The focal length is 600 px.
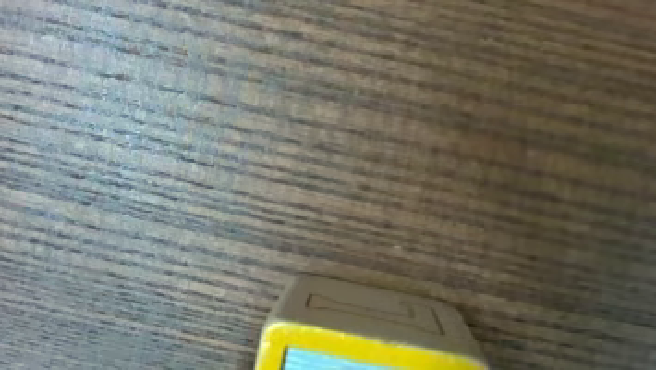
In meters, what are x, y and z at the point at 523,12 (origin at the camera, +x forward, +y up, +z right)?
(0.104, 0.030, 0.035)

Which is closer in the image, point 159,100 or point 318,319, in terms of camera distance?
point 318,319

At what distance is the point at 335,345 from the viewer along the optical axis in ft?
0.275

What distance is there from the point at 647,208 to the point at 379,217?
0.158 feet

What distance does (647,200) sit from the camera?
10.4 cm

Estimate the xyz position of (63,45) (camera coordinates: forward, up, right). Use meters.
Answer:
(0.111, 0.025, -0.047)

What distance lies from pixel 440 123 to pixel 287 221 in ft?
0.107

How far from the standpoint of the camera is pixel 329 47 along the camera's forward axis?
0.107m

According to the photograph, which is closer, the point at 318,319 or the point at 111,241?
the point at 318,319

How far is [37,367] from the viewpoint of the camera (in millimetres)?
113

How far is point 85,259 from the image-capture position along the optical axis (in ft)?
0.367

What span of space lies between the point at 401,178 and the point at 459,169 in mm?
10

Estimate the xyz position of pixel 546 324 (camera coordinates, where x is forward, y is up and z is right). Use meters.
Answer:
(0.106, -0.025, 0.040)

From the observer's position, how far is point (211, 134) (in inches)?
4.30

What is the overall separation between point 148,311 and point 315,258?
3.2 cm

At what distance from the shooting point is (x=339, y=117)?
107mm

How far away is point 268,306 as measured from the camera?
110 millimetres

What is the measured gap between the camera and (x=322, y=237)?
10.8 centimetres

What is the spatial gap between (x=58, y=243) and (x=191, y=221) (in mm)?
25

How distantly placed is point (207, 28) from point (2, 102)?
0.130 ft
